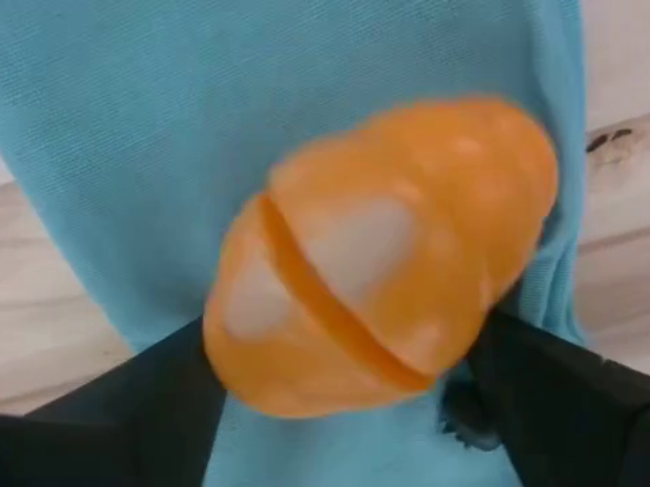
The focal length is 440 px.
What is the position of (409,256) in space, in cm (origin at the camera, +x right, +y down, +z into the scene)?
(1.5, 0.2, 8.2)

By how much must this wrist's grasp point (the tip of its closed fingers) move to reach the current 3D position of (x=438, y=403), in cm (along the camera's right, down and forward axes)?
(2.4, 2.3, 0.7)

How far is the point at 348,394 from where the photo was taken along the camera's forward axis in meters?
0.088

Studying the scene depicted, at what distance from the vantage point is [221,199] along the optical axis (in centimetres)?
9.9

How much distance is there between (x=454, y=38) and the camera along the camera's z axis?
91 mm

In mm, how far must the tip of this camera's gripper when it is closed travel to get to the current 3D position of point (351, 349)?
26

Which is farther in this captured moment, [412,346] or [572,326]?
[572,326]

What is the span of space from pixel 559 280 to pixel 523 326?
0.86 inches

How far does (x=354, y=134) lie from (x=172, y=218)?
0.148 ft

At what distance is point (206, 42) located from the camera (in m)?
0.088

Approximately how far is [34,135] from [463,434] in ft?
0.404

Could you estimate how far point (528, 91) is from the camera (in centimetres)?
9.5

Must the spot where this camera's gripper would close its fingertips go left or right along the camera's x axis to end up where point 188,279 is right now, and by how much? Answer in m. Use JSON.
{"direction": "left", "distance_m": 0.038}

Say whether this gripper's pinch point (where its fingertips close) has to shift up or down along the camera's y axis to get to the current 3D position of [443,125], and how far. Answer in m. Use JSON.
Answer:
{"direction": "up", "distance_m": 0.042}

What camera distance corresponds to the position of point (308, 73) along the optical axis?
92mm

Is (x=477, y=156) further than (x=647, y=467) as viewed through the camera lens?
Yes

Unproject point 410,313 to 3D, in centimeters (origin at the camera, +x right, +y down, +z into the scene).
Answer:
(1.6, 1.3, 8.4)

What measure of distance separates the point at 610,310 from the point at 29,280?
145 millimetres

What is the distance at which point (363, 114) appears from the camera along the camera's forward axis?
0.314ft

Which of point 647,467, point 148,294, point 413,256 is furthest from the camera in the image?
point 148,294

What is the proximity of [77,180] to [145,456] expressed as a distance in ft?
0.207

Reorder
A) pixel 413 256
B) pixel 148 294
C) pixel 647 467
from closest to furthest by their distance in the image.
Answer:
pixel 647 467, pixel 413 256, pixel 148 294

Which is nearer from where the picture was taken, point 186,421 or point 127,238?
point 186,421

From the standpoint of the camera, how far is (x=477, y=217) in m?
0.084

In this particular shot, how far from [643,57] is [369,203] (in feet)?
0.228

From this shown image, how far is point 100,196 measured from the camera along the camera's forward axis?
0.315 ft

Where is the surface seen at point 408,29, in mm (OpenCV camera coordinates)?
(17, -44, 90)
